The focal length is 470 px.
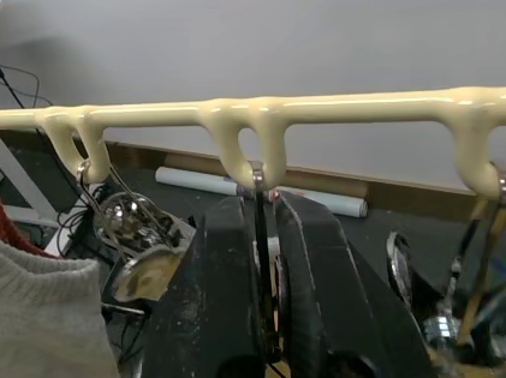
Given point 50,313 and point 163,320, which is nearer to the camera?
point 163,320

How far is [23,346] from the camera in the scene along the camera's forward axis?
184 millimetres

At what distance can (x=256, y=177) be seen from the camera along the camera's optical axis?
3.96 inches

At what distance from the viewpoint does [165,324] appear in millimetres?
65

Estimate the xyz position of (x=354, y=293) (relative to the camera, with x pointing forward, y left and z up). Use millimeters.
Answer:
(69, -14, -15)

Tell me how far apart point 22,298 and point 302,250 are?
0.14m

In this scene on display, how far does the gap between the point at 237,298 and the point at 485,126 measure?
0.06m

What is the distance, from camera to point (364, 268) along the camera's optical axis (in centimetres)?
7.4

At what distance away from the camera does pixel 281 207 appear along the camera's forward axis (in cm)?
9.3

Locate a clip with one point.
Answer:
(262, 235)

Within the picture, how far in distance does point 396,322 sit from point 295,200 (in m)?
0.03

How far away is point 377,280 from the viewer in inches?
2.85

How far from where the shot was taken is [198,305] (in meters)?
0.07

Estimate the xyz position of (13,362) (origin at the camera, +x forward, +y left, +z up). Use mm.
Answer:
(184, 95, -69)

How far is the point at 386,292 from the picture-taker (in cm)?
7.1
